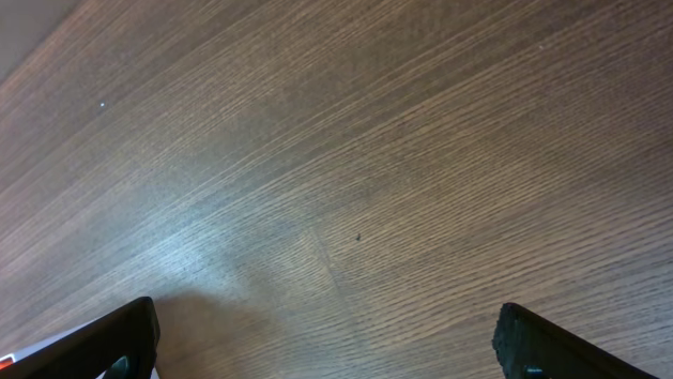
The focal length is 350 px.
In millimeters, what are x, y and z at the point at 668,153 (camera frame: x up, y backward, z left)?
(20, -190, -182)

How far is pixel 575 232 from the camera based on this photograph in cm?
20.5

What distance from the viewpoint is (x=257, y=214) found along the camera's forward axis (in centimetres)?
26.6

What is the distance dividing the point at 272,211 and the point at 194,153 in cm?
8.4

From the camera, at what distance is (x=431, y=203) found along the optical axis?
0.749 feet

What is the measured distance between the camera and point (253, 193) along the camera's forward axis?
26.7 cm

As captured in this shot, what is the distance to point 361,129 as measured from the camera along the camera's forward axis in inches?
9.45

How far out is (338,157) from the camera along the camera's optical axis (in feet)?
0.805

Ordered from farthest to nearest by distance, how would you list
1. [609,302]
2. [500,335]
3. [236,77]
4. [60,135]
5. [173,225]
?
1. [60,135]
2. [173,225]
3. [236,77]
4. [609,302]
5. [500,335]

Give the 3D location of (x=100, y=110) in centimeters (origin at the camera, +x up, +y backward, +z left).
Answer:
(7.1, -30.9, 21.4)

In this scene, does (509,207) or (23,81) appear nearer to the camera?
(509,207)

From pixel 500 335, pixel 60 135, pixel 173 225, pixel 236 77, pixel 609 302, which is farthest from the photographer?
pixel 60 135

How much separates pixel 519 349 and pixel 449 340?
0.520 feet

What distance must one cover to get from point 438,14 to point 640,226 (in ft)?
0.565

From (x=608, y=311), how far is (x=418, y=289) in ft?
0.352

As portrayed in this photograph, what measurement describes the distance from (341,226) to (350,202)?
0.059 ft

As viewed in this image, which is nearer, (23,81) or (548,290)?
(548,290)

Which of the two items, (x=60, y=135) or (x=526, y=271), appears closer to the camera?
(x=526, y=271)

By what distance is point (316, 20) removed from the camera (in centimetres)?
24.6

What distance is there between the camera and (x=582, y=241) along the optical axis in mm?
204

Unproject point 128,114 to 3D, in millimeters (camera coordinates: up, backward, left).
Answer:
(66, -299, 182)

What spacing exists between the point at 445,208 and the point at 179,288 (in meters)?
0.225

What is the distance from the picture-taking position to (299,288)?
0.258 meters
